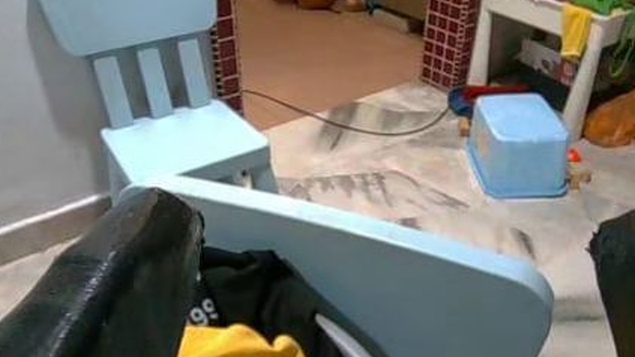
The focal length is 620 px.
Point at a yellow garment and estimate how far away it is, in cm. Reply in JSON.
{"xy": [578, 18], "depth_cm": 167.3}
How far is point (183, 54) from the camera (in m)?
1.344
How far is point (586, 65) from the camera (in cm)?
171.0
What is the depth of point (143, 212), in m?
0.085
